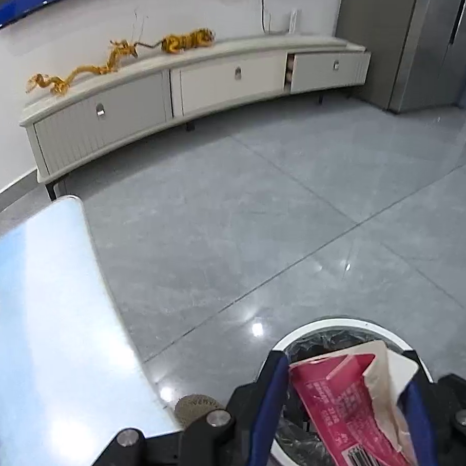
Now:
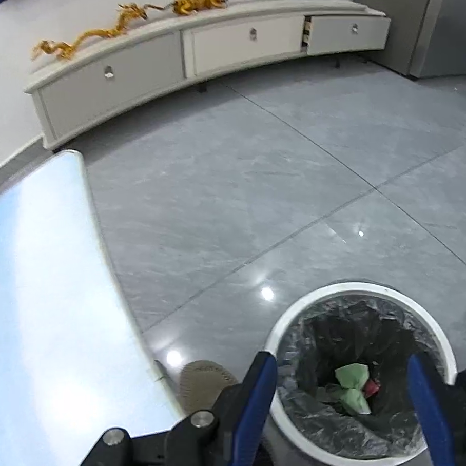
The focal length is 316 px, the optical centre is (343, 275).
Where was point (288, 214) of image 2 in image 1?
[275, 252]
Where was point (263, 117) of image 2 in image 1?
[249, 157]
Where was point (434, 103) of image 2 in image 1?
[415, 136]
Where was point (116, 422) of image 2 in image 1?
hidden
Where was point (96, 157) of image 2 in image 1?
[89, 193]
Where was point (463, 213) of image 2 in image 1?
[445, 245]
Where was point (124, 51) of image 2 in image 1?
[115, 88]
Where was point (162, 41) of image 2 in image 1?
[151, 80]
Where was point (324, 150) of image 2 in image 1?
[308, 189]
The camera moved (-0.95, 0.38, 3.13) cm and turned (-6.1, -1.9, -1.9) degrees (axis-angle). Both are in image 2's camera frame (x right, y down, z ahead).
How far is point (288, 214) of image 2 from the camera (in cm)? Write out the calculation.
In image 1: (275, 252)
Lens distortion: small
With the camera's turn undone = (275, 252) rotated by (6.1, 1.9, 1.9) degrees = (286, 216)
Shift in x = 286 - 288 = -2 px, too small to triangulate
Depth by eye: about 84.1 cm
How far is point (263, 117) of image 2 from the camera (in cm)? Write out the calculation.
In image 1: (249, 157)
Lens distortion: too large to triangulate
Depth by eye: about 110.8 cm
